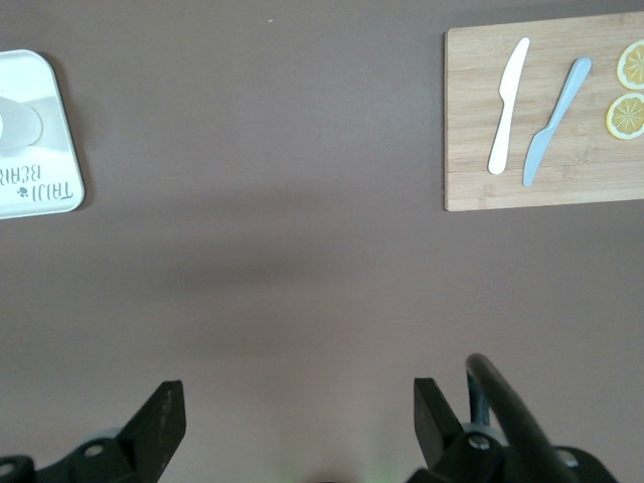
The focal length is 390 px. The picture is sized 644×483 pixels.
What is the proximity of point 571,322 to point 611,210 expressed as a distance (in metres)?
0.18

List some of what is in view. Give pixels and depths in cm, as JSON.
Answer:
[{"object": "cutting board", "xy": [473, 151], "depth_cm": 53.0}]

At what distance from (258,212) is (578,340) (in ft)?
1.76

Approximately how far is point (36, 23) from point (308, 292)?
1.712 ft

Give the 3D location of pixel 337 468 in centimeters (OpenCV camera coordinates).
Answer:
(2.3, 39.5, 67.8)

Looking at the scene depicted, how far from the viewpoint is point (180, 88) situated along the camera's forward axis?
1.747 feet

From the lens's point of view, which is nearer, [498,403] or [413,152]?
[498,403]

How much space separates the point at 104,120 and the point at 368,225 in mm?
405

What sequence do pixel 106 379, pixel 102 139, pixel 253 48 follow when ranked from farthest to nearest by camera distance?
pixel 106 379 > pixel 102 139 > pixel 253 48

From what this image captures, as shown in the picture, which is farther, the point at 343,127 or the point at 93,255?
the point at 93,255

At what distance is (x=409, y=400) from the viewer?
0.64 m

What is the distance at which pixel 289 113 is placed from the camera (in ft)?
1.76

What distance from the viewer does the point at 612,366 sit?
24.27 inches

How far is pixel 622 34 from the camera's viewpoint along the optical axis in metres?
0.49

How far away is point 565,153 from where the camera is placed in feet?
1.73

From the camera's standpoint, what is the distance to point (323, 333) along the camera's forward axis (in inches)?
24.22

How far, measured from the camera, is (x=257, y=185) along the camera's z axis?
1.842ft

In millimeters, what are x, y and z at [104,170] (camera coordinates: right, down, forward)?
(-320, -106, 562)
